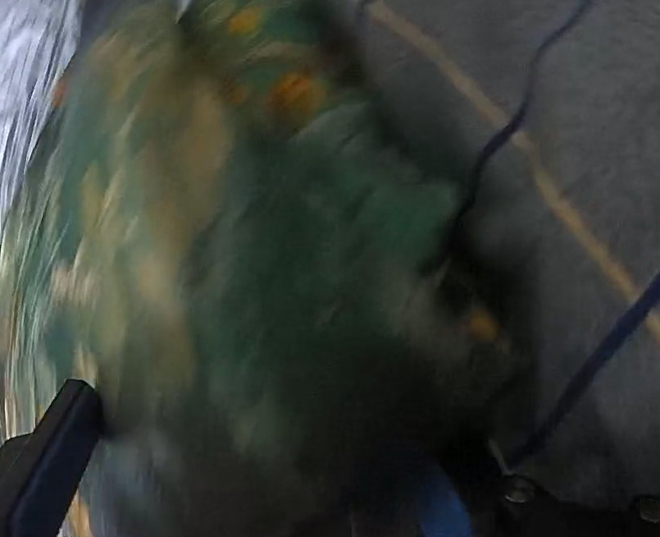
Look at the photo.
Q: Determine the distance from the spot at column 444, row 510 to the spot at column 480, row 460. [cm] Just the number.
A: 1.2
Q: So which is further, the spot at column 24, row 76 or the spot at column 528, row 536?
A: spot at column 24, row 76
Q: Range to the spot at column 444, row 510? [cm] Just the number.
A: 7.9
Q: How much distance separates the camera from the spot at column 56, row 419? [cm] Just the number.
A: 8.9
